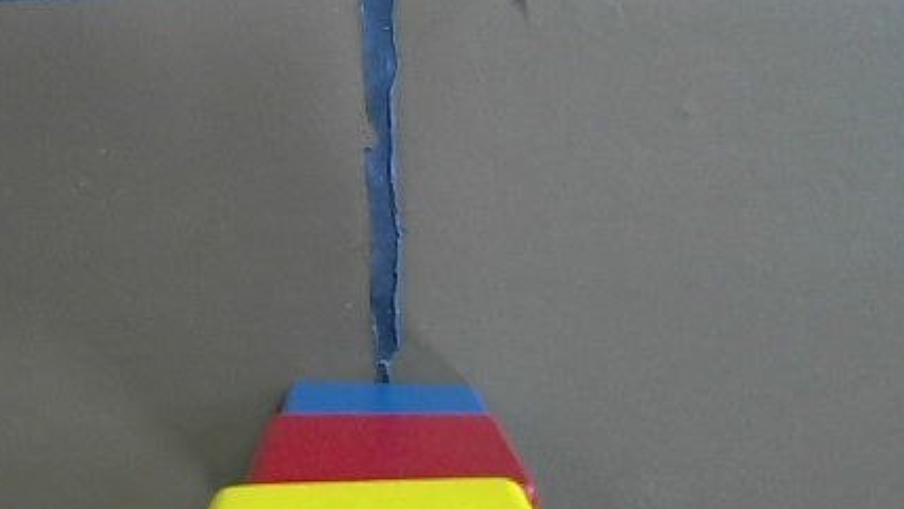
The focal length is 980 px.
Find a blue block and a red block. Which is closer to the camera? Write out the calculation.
Blue block: at (310, 398), depth ≈ 25.1 cm
Red block: at (305, 446), depth ≈ 21.0 cm
Depths: 21.0 < 25.1
Closer to the camera: red block
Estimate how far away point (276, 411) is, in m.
0.267
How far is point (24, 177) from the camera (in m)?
0.266
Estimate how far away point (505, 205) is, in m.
0.264
